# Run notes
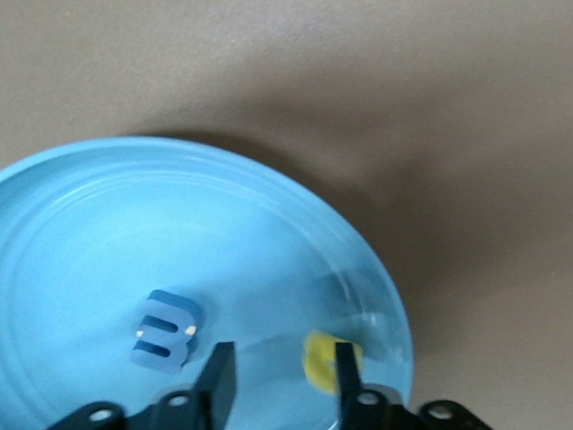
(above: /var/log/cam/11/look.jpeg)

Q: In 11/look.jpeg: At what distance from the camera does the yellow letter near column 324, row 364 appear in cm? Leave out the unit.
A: 18.0
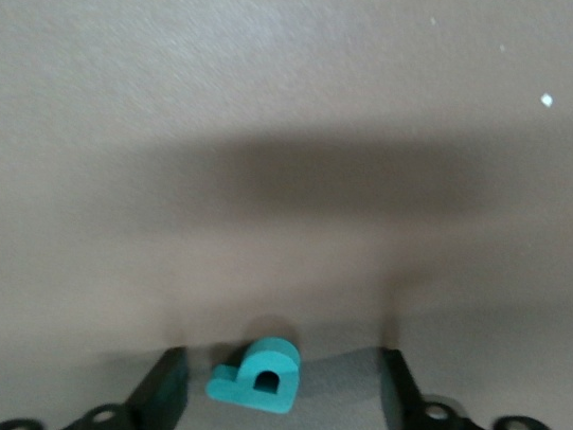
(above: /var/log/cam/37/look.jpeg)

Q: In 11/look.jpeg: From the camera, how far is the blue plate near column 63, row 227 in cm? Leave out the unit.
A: 16.9
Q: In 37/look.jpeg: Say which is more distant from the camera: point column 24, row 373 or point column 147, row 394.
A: point column 24, row 373
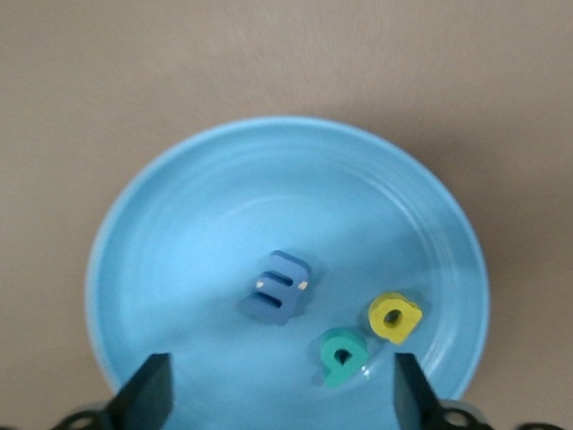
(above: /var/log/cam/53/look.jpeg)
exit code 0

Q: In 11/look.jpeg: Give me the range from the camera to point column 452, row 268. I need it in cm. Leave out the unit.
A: 17.6
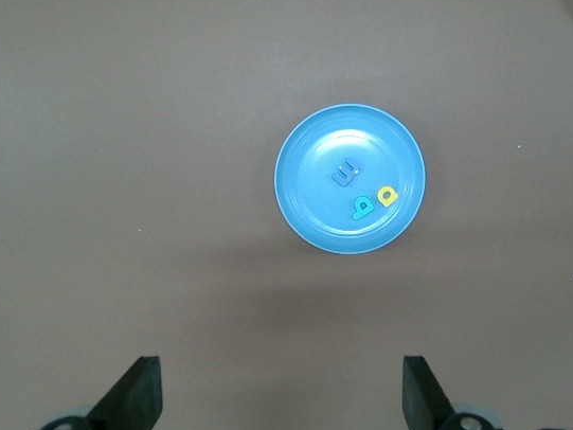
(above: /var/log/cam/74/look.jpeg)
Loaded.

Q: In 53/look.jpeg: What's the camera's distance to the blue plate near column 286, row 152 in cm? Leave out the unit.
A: 19.7
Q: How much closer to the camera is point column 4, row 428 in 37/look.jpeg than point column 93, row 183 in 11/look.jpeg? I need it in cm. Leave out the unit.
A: 5.4
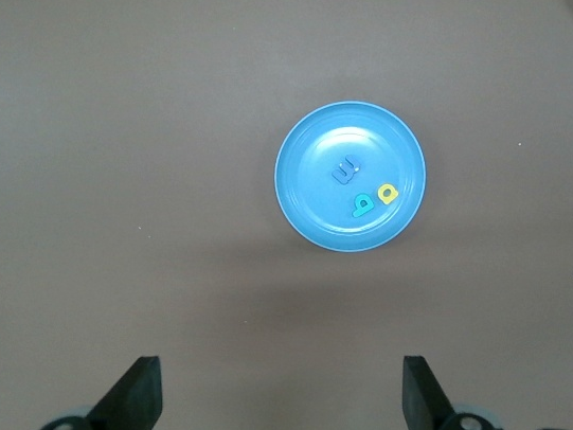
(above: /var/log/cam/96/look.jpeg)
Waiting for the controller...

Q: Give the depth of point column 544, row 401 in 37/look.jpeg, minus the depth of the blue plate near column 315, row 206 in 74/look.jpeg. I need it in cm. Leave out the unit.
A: -40.3
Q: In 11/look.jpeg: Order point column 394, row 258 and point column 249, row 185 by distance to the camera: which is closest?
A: point column 249, row 185
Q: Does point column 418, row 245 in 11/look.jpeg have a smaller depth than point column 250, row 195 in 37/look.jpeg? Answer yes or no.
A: no
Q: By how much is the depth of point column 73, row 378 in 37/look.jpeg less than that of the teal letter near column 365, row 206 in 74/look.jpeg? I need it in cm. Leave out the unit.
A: 39.6
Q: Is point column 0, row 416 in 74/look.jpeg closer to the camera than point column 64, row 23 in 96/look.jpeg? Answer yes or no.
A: no
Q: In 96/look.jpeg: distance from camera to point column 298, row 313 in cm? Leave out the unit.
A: 59.6
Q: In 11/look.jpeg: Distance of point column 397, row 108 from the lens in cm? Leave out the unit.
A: 15.5
